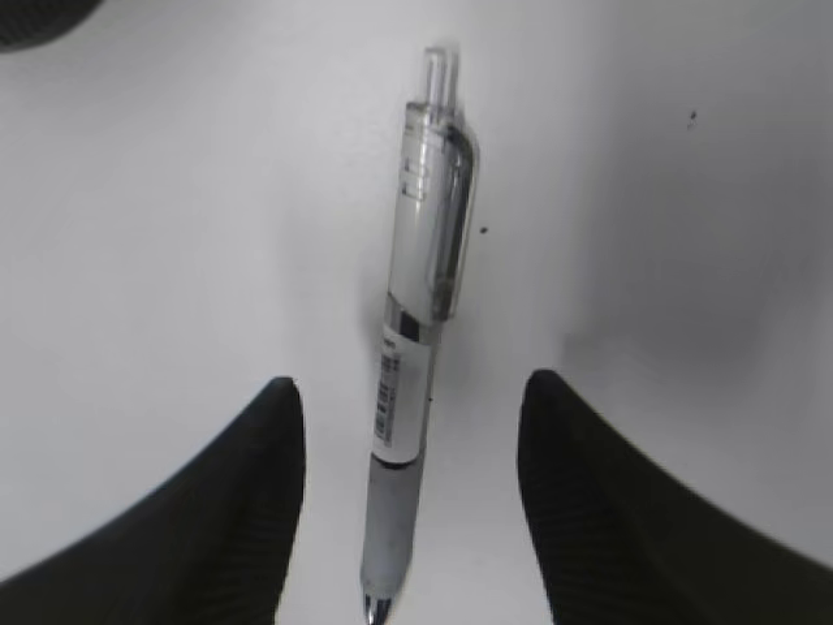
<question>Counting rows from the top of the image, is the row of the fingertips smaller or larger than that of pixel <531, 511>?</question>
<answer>smaller</answer>
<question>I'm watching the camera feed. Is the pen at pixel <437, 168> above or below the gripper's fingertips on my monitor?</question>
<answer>above</answer>
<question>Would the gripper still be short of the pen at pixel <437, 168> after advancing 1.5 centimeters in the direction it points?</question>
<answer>yes</answer>
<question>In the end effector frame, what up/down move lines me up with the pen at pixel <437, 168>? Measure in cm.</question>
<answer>4.0 up</answer>
